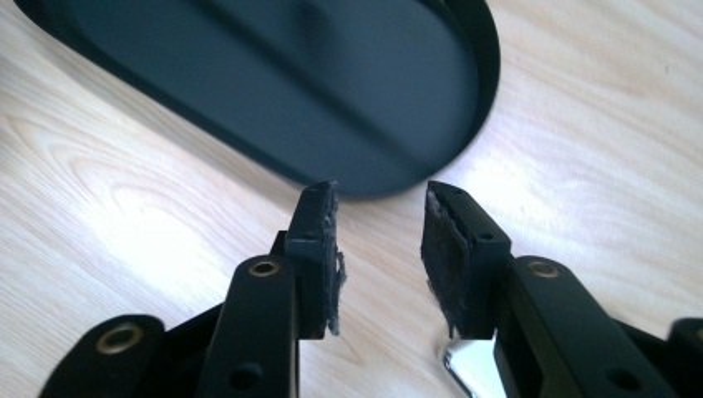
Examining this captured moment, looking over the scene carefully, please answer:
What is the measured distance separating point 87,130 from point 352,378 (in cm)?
21.1

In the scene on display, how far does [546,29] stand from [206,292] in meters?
0.264

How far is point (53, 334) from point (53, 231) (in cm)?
5.7

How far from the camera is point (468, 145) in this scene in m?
0.203

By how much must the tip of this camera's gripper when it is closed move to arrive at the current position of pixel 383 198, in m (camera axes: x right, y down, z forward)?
(0.010, -0.007, 0.100)

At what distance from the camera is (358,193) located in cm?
21.1

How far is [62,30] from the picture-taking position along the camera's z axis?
0.707 ft

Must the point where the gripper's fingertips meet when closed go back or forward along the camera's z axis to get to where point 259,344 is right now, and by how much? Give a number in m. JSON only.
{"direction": "back", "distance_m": 0.059}

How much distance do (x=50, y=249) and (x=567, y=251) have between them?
11.74 inches

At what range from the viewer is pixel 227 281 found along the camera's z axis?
203 mm

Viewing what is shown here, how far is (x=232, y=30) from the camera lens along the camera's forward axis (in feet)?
0.722

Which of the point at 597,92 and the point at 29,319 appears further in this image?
the point at 597,92

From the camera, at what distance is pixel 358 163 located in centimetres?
21.3

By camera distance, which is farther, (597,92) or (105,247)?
(597,92)

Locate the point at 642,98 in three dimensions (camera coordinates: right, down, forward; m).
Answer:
(0.184, -0.063, 0.225)

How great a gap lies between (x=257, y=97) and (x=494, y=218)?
0.520ft

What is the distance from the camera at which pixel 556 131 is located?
8.69 inches

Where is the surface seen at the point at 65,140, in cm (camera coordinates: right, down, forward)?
(-16.8, -3.4, 21.0)

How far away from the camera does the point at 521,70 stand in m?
0.225

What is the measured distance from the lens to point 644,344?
0.209 feet

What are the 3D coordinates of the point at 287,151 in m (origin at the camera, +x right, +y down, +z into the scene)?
(-0.037, -0.028, 0.213)

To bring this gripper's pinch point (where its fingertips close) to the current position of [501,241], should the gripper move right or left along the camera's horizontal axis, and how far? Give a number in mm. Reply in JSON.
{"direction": "right", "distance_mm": 22}

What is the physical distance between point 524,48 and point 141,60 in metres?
0.237

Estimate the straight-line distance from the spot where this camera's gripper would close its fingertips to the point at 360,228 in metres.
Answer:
0.098
